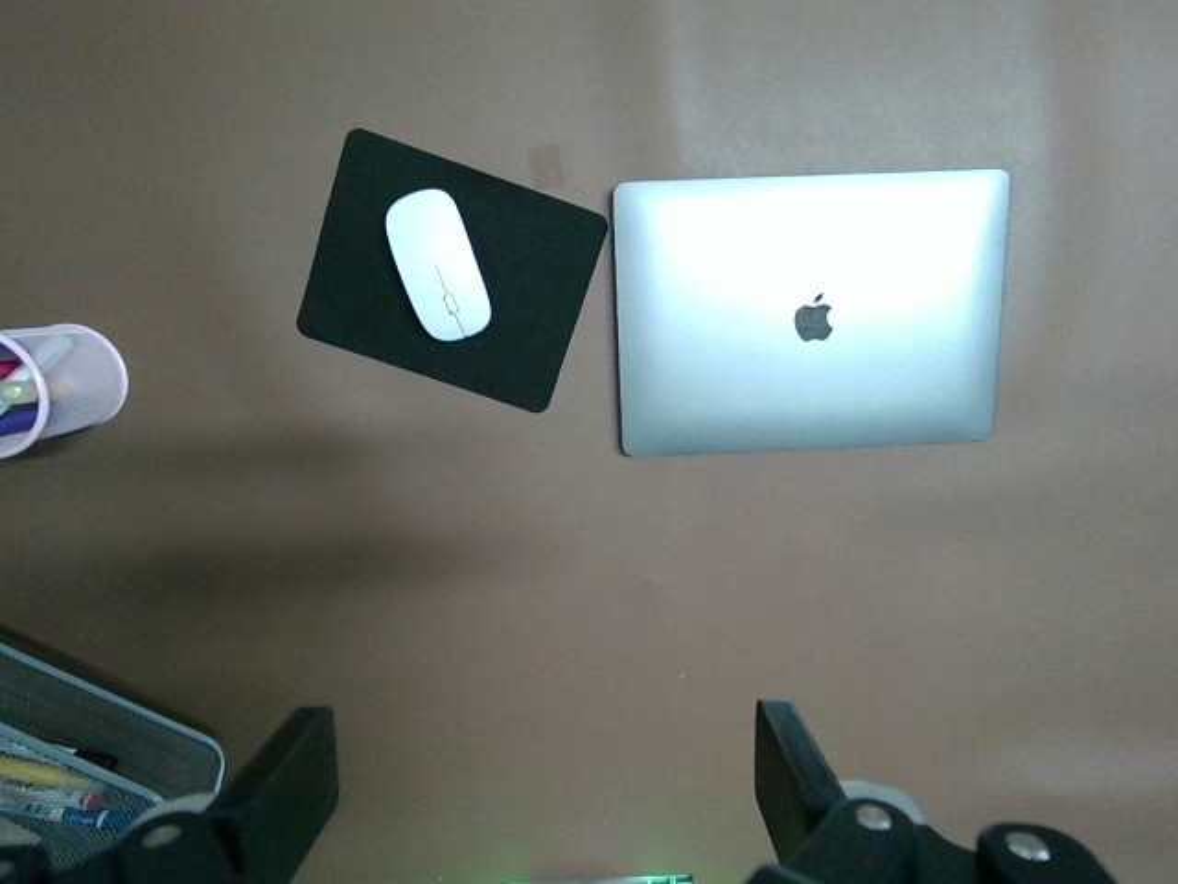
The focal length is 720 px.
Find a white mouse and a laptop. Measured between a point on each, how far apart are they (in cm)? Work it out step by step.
White mouse: at (424, 221), depth ≈ 52.3 cm
Laptop: at (816, 312), depth ≈ 55.4 cm
Offset across the image ≈ 30.4 cm
Depth offset = 55.4 - 52.3 = 3.1 cm
Distance = √(offset across the image² + depth offset²) = √(30.4² + 3.1²) = 30.6 cm
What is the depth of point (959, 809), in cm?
65.4
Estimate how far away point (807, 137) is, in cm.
53.3
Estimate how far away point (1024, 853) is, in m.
0.093
